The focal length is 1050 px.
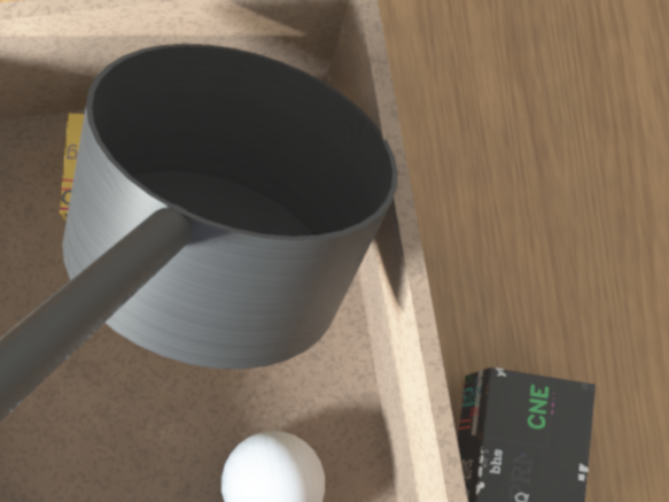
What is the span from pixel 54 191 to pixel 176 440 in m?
0.195

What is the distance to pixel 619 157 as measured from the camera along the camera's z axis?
2.593 feet

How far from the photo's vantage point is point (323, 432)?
725 mm

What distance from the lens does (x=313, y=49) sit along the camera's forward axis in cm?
71.1

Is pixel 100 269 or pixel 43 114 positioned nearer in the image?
pixel 100 269

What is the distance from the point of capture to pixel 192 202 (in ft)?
2.118

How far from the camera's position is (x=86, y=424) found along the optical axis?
709 millimetres

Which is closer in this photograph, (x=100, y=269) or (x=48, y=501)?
(x=100, y=269)

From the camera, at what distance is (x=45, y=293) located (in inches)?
28.45

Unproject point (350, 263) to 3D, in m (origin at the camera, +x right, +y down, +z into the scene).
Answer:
(0.008, 0.007, 0.548)

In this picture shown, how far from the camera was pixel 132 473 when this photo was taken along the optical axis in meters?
0.706

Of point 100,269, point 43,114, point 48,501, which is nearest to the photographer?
point 100,269

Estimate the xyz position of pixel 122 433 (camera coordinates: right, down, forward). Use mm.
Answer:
(-144, 124, 710)

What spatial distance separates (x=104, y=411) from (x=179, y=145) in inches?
7.67

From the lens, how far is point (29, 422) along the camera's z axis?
70.5cm

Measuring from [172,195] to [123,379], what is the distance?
0.149m

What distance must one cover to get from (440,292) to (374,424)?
10.5cm
